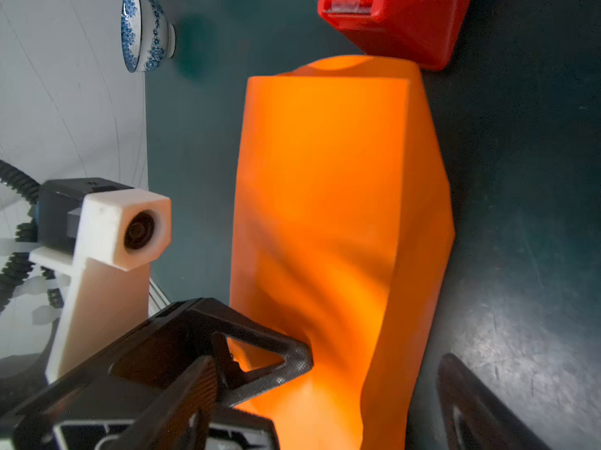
Operator: How much should the claw move across and up or down to aim at the paper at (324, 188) in m?
Robot: 0.003 m right, 0.035 m up
Operator: Approach-axis distance from fingertips to the paper, please. In m, please.
Robot: 0.066 m
Operator: I'm the arm. In my wrist camera, how far is the red tape dispenser above or below where I'm pointing in m?
Robot: 0.106 m up
Operator: State whether the red tape dispenser appears left or right of the gripper.
Robot: Right
Operator: I need the approach-axis distance from the fingertips to the red tape dispenser. In m, please.
Robot: 0.091 m
